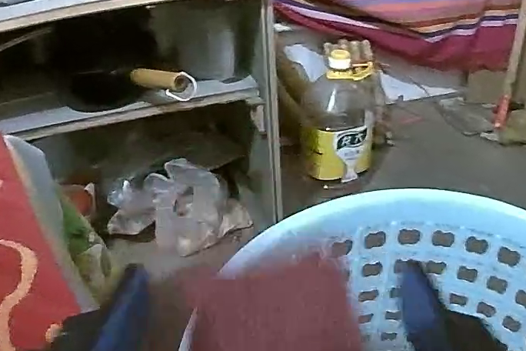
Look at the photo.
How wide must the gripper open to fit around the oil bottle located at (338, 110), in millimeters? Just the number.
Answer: 162
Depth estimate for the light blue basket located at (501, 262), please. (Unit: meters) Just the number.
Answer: 0.282
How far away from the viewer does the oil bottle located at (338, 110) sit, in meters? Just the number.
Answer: 1.051
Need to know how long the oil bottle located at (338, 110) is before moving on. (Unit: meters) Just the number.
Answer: 0.312
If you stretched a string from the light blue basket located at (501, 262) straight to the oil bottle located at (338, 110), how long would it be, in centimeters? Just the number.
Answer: 78.7
